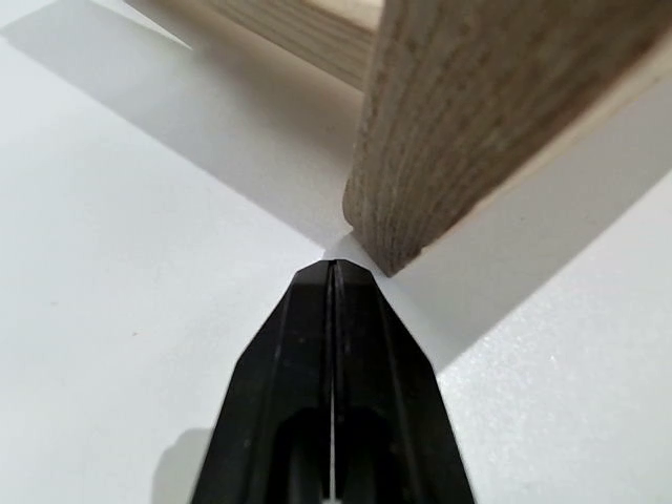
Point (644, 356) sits 8.6 centimetres from the camera.
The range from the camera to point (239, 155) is 12.0 centimetres.
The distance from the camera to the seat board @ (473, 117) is 5.0 centimetres.
